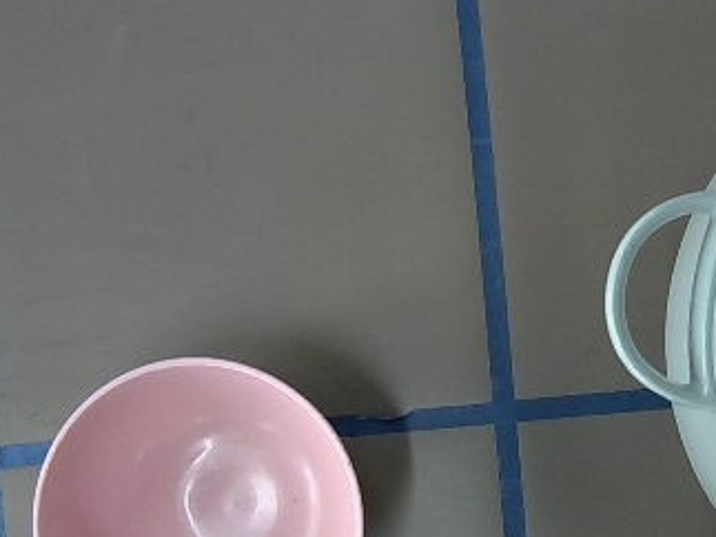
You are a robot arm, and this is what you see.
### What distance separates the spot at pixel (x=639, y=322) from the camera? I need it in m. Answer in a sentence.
The spot at pixel (x=639, y=322) sits 0.444m from the camera.

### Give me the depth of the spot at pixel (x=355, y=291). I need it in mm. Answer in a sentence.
From the viewpoint of this photo, the spot at pixel (x=355, y=291) is 467mm away.

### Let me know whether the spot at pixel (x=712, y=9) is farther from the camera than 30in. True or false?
false

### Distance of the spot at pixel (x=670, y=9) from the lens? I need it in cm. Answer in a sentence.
Relative to the camera, the spot at pixel (x=670, y=9) sits at a depth of 45.0cm.

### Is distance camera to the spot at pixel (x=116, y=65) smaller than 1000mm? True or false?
true

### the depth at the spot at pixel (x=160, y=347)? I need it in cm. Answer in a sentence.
The depth of the spot at pixel (x=160, y=347) is 48.2cm.

